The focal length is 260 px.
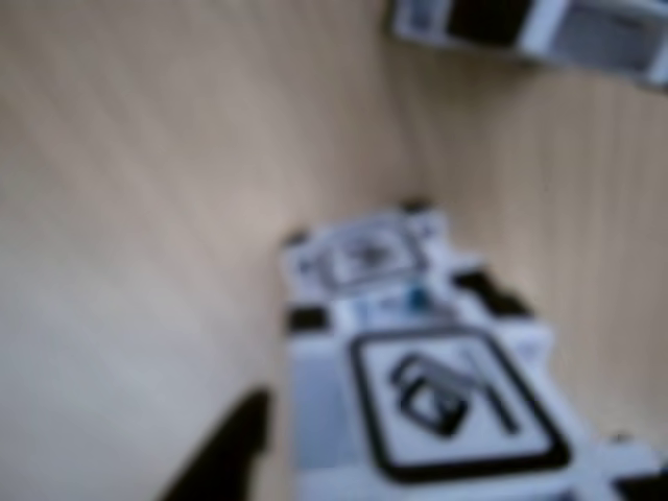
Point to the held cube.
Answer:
(438, 391)

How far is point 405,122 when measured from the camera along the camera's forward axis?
0.334 feet

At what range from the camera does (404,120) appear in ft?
0.333
